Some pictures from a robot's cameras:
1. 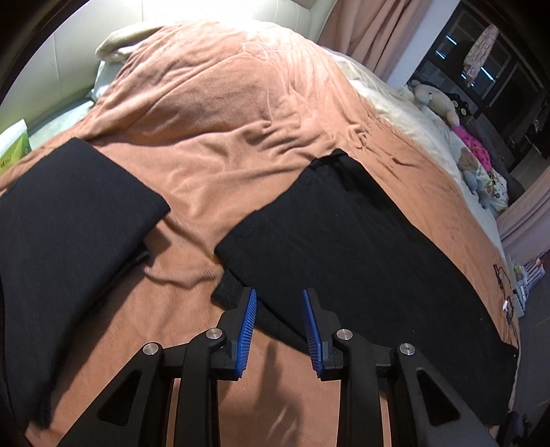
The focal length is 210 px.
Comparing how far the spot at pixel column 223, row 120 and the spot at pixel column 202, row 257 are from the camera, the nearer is the spot at pixel column 202, row 257.
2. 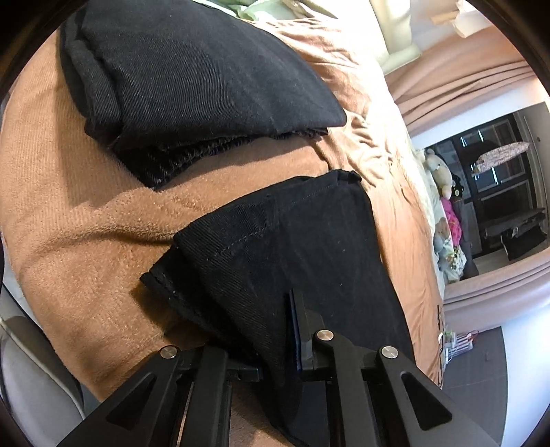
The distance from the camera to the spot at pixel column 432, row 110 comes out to 965 mm.
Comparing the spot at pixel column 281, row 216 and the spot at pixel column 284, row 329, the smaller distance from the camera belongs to the spot at pixel column 284, row 329.
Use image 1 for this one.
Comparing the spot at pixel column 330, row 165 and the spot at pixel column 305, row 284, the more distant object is the spot at pixel column 330, row 165.
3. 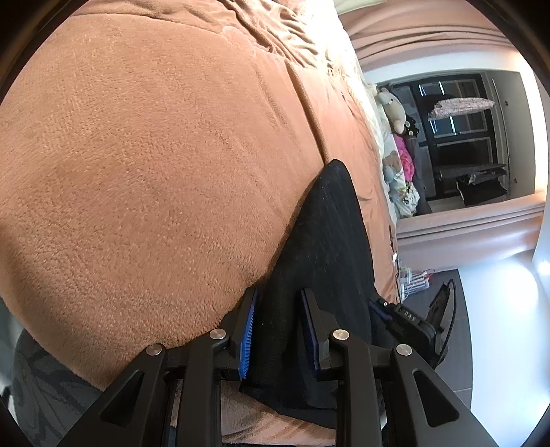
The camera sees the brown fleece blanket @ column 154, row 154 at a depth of 80 mm.
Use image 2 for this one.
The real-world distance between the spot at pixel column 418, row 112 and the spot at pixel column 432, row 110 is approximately 121 mm.
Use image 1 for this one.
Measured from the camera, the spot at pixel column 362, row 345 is 69 mm away.
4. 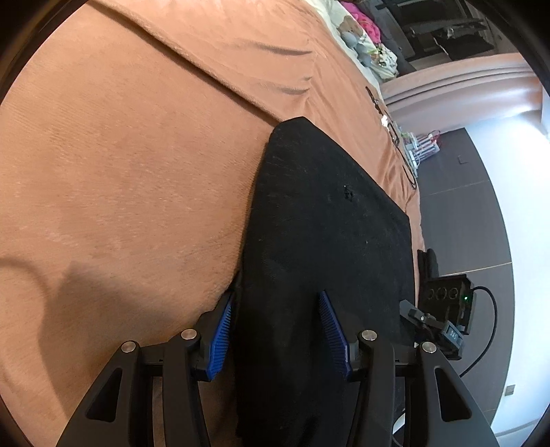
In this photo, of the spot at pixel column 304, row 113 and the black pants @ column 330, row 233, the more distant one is the spot at pixel column 304, row 113.
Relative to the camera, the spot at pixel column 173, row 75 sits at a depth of 97 mm.
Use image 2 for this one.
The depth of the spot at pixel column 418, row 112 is 1038 mm.
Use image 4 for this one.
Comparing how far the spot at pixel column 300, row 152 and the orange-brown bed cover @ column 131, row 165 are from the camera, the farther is the spot at pixel column 300, row 152.
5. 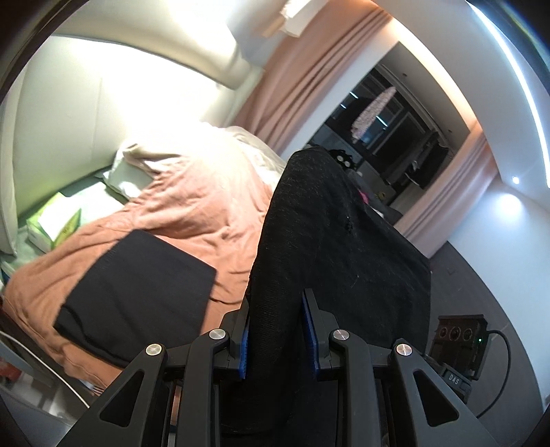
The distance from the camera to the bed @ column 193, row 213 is 528 mm.
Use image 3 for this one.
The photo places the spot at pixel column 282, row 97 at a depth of 200 mm.
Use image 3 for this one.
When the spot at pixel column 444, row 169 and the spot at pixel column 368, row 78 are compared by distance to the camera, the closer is the spot at pixel column 368, row 78.
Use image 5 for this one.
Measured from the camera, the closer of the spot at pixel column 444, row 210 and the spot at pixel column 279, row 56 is the spot at pixel column 279, row 56.
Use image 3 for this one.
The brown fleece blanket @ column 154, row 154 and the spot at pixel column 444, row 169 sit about 2185 mm from each other.
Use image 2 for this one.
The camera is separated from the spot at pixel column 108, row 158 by 70 mm.
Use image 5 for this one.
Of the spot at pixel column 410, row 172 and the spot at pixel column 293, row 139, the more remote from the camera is the spot at pixel column 410, row 172.
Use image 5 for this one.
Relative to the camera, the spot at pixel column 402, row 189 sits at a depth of 2550 mm.
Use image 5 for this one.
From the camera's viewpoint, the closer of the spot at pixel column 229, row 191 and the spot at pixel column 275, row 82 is the spot at pixel column 229, row 191.
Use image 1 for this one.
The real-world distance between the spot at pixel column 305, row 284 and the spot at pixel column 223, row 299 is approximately 81 mm.
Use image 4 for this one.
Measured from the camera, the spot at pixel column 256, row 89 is 151 mm away.
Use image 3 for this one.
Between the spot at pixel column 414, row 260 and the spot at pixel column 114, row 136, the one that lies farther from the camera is the spot at pixel column 414, row 260.
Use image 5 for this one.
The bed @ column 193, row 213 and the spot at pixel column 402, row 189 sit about 2920 mm from each other.
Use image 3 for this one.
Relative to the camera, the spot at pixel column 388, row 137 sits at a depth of 1342 mm.
